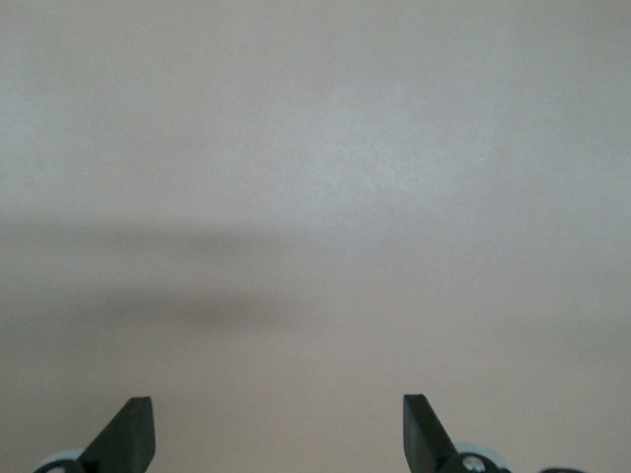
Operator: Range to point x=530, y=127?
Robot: 50.0 cm
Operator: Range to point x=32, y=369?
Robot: 49.1 cm
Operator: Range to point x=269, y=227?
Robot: 49.5 cm
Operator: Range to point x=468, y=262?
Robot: 51.4 cm
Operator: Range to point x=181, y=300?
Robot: 49.7 cm
